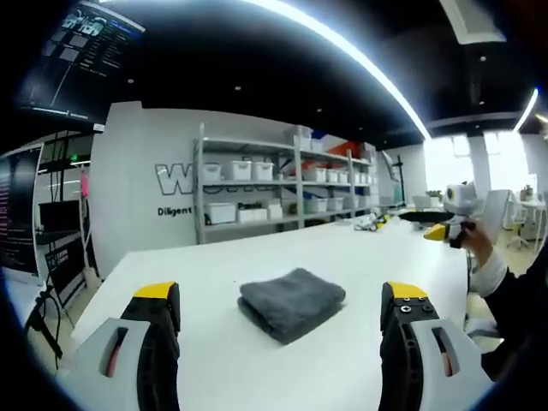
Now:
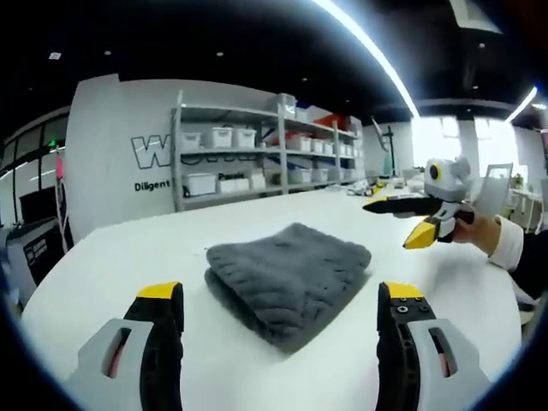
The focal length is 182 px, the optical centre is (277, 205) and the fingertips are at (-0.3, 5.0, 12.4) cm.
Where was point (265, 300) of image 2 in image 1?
[273, 315]
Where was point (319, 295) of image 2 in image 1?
[303, 315]
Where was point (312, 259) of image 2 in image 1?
[302, 294]
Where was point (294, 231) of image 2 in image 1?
[296, 274]
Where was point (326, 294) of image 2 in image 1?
[308, 315]
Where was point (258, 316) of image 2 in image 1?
[269, 323]
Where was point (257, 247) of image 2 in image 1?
[271, 284]
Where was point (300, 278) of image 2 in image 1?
[293, 305]
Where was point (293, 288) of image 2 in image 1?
[288, 310]
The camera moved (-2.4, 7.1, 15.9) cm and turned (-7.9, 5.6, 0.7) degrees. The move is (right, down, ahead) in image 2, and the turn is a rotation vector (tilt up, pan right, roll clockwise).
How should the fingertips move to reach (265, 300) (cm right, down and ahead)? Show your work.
In image 1: (273, 315)
Lens distortion: too large to triangulate
Depth by eye ≈ 16.0 cm
Right of the camera ≈ -1.2 cm
Down from the camera ≈ 9.3 cm
From the fingertips = (right, down, depth) - fingertips = (-1.2, 9.3, 16.0) - (-0.3, 5.0, 12.4) = (-0.9, 4.3, 3.6) cm
Between the fingers? no
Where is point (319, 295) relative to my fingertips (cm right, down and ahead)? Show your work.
In image 1: (303, 315)
Lens distortion: large, but it mostly cancels out here
With the camera's turn undone = (303, 315) rotated by (7.9, -5.6, -0.7) degrees = (285, 282)
Disparity in x = 285 - 319 = -34 px
Pixels from centre = 285 - 277 = 8 px
Depth = (focal length × move right - pixels from centre × move ahead) / disparity = (182 × (-2.4) - 8 × 15.9) / (-34) = (-436.8 - 127.2) / (-34) = -564 / (-34) = 16.6 cm
Right of the camera ≈ 4.3 cm
Down from the camera ≈ 9.3 cm
From the fingertips = (right, down, depth) - fingertips = (4.3, 9.3, 16.6) - (-0.3, 5.0, 12.4) = (4.6, 4.3, 4.2) cm
Between the fingers? no
